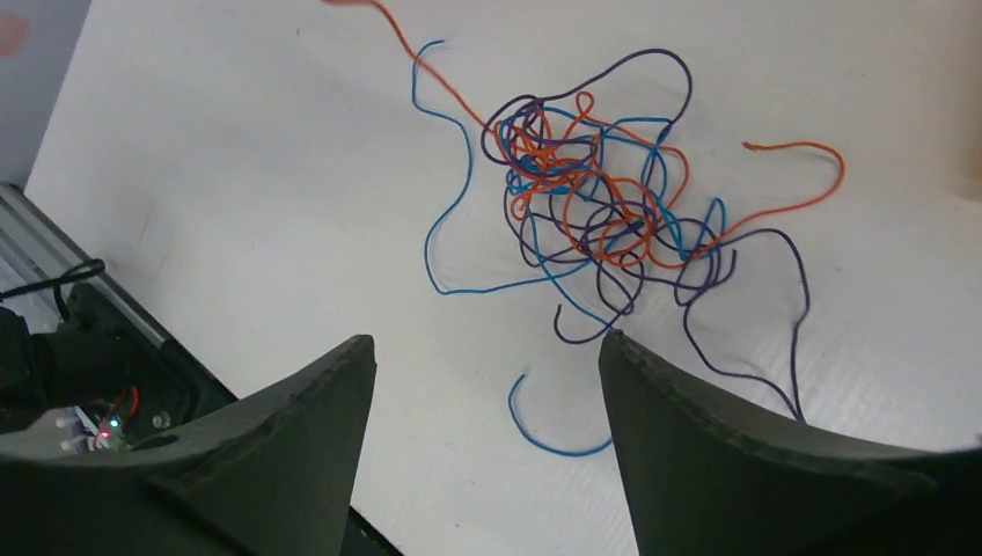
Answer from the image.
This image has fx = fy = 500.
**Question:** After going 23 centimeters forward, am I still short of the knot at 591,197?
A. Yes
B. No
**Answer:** B

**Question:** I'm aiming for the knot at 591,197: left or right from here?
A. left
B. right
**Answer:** B

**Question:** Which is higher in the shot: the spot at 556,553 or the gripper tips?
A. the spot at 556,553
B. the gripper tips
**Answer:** B

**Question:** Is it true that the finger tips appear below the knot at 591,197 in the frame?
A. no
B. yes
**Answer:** B

